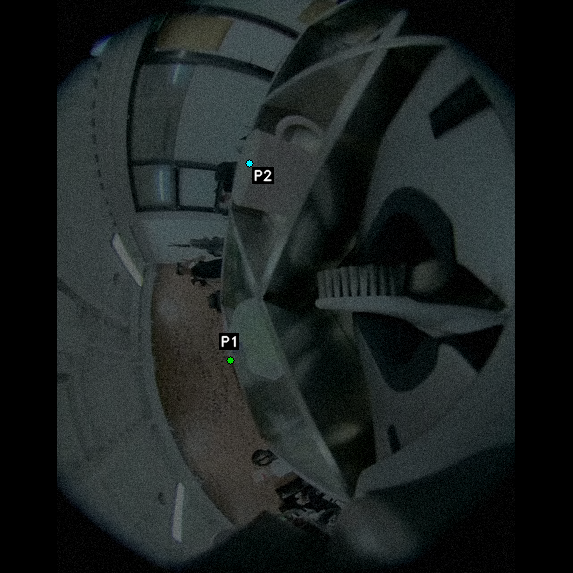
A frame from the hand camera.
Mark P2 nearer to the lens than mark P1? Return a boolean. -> True
